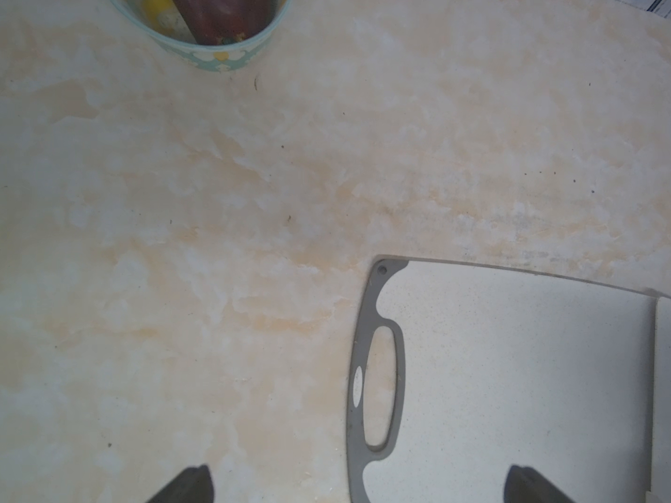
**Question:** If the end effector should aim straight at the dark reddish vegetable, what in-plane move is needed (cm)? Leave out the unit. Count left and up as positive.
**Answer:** +7.7, +14.0

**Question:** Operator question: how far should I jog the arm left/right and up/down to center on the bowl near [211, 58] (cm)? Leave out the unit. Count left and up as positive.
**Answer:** +8.7, +12.2

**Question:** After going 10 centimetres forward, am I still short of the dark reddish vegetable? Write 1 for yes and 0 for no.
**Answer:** 1

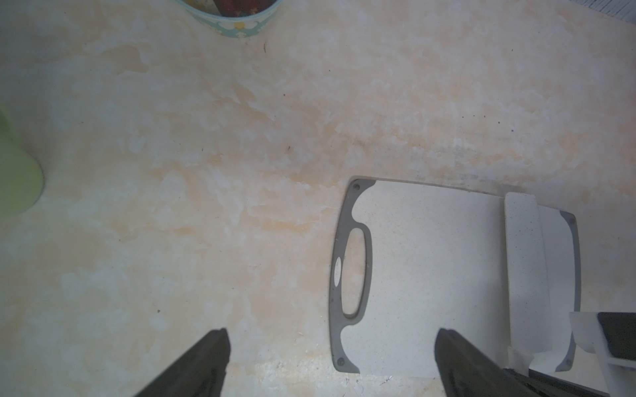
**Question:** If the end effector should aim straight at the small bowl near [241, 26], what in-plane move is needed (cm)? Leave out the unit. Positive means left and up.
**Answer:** +7.1, +13.1

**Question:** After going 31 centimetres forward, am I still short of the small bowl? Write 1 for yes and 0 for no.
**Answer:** 0

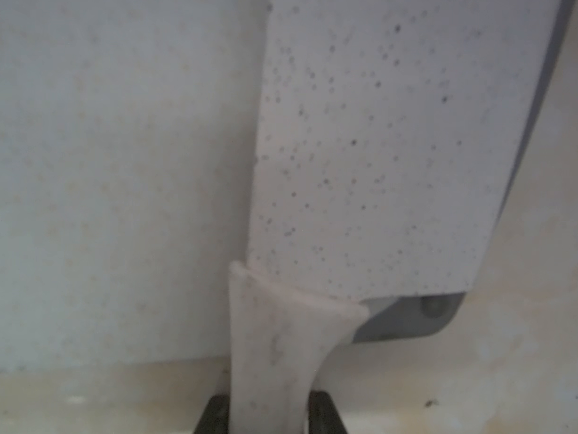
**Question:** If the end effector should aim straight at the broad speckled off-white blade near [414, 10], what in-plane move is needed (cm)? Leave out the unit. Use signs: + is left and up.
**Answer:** -2.8, +9.3

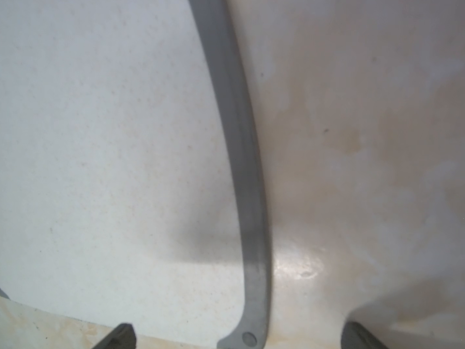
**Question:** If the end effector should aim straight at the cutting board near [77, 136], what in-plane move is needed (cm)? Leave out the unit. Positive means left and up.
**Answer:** +8.9, +6.1

